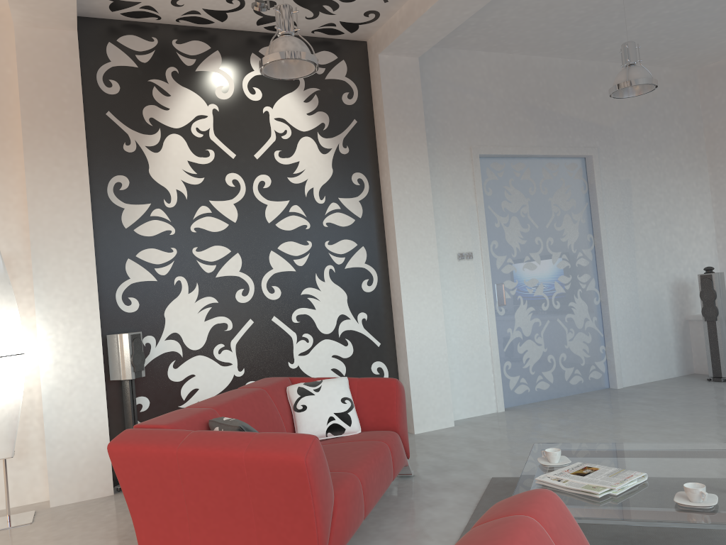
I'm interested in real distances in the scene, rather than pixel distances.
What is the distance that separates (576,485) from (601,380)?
4.21m

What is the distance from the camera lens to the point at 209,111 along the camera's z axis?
16.6 ft

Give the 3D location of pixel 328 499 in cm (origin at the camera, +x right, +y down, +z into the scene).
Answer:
(-14, 93, 257)

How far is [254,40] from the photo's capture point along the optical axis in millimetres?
5253

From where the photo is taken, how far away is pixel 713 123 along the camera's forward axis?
729 centimetres

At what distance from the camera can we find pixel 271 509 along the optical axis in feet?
8.24

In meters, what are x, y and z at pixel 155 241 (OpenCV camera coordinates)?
(-1.59, -0.24, 4.82)

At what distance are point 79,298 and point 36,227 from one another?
0.56m

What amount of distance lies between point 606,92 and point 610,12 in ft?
4.59

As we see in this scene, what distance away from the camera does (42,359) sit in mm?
4275

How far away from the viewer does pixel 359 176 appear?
555cm

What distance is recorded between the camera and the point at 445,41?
230 inches

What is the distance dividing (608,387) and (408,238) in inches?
115

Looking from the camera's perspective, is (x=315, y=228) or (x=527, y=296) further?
(x=527, y=296)

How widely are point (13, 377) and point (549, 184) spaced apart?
16.8 ft

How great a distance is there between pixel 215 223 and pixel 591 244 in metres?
3.99

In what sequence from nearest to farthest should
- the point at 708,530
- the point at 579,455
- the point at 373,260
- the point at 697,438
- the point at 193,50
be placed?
1. the point at 708,530
2. the point at 579,455
3. the point at 697,438
4. the point at 193,50
5. the point at 373,260

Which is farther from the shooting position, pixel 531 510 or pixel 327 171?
pixel 327 171

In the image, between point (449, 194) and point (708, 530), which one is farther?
point (449, 194)

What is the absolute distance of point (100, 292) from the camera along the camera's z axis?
4637 mm

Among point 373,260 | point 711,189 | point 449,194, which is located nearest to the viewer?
point 373,260

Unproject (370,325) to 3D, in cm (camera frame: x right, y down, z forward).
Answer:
(7, 46, 550)

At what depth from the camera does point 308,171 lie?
5365mm
